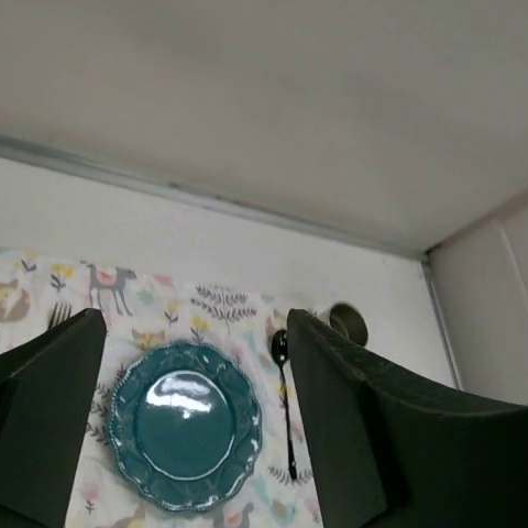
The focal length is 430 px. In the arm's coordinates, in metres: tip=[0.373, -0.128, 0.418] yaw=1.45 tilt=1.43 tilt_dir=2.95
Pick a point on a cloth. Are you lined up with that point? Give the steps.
Cloth: pixel (149, 310)
Where the gripper would land if it went straight down: (42, 451)
Gap right in the picture: about 0.106 m
Gap up in the picture: about 0.186 m
Picture right, in the arm's axes = (cos(yaw), sin(yaw)) = (cos(1.45), sin(1.45)) = (0.121, 0.993)
Picture up, in the arm's axes = (-sin(yaw), cos(yaw)) = (-0.993, 0.121)
Move = gap right * picture right + gap up * picture up = 0.106 * (0.121, 0.993) + 0.186 * (-0.993, 0.121) = (-0.172, 0.128) m
Goal = tip + move = (0.373, -0.128) + (-0.172, 0.128) = (0.201, 0.000) m
Distance to move = sqrt((-0.172)^2 + 0.128^2) = 0.214 m
Lined up (within 0.02 m)? 0.214 >= 0.02, so no
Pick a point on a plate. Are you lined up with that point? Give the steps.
Plate: pixel (186, 437)
Where the gripper would land if it went straight down: (42, 451)
Gap right in the picture: about 0.167 m
Gap up in the picture: about 0.026 m
Picture right, in the arm's axes = (cos(yaw), sin(yaw)) = (cos(1.45), sin(1.45)) = (0.121, 0.993)
Picture up, in the arm's axes = (-sin(yaw), cos(yaw)) = (-0.993, 0.121)
Move = gap right * picture right + gap up * picture up = 0.167 * (0.121, 0.993) + 0.026 * (-0.993, 0.121) = (-0.006, 0.169) m
Goal = tip + move = (0.373, -0.128) + (-0.006, 0.169) = (0.367, 0.041) m
Distance to move = sqrt((-0.006)^2 + 0.169^2) = 0.169 m
Lined up (within 0.02 m)? 0.169 >= 0.02, so no
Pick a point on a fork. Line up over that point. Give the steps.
Fork: pixel (64, 307)
Where the gripper would land if it went straight down: (42, 451)
Gap right in the picture: about -0.004 m
Gap up in the picture: about 0.169 m
Picture right, in the arm's axes = (cos(yaw), sin(yaw)) = (cos(1.45), sin(1.45)) = (0.121, 0.993)
Picture up, in the arm's axes = (-sin(yaw), cos(yaw)) = (-0.993, 0.121)
Move = gap right * picture right + gap up * picture up = -0.004 * (0.121, 0.993) + 0.169 * (-0.993, 0.121) = (-0.168, 0.016) m
Goal = tip + move = (0.373, -0.128) + (-0.168, 0.016) = (0.205, -0.112) m
Distance to move = sqrt((-0.168)^2 + 0.016^2) = 0.169 m
Lined up before moving (within 0.02 m)? 0.169 >= 0.02, so no
